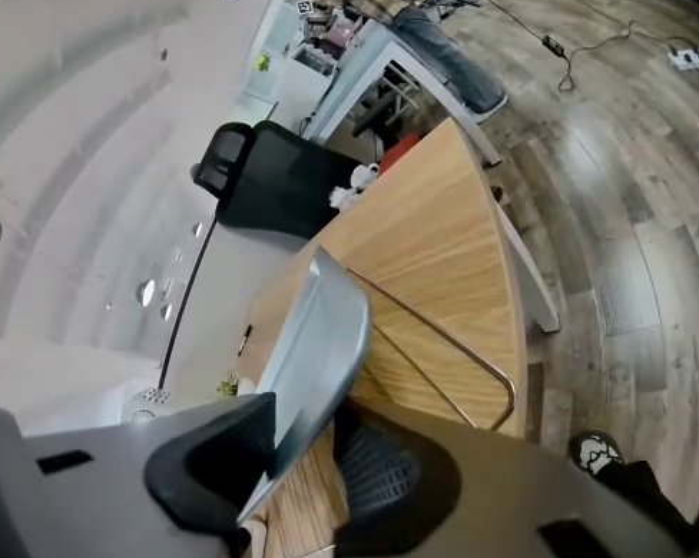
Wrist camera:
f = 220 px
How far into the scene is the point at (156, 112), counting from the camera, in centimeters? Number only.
258

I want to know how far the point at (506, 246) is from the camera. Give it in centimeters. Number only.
12

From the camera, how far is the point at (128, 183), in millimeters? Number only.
2630

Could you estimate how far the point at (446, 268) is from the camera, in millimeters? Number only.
145

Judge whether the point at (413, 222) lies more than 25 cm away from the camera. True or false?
False

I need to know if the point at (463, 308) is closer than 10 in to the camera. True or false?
True

